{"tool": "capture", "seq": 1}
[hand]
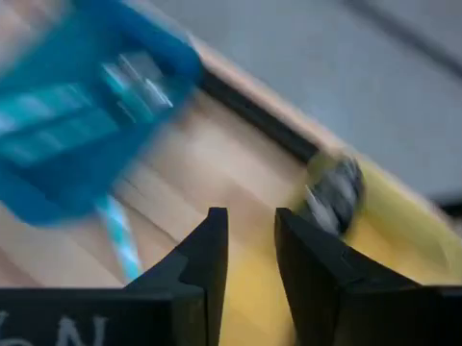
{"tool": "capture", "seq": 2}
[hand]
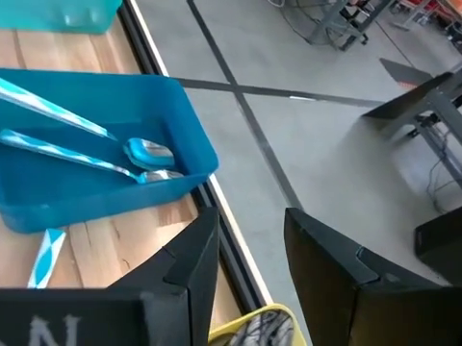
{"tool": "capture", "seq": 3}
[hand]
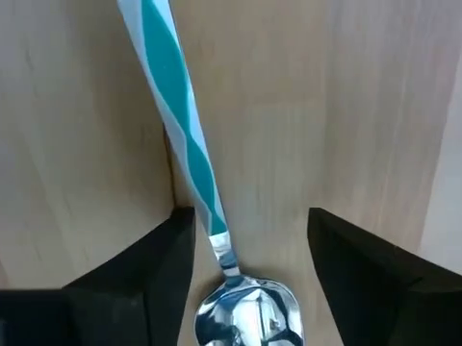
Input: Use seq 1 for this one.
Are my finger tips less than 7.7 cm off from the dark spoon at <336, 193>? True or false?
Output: False.
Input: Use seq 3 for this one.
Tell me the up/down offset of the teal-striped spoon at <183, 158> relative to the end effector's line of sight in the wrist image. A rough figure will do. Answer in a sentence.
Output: Jog 3 cm up.
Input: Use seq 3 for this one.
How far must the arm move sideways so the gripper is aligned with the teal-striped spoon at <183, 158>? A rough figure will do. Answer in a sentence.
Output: It's 2 cm left.
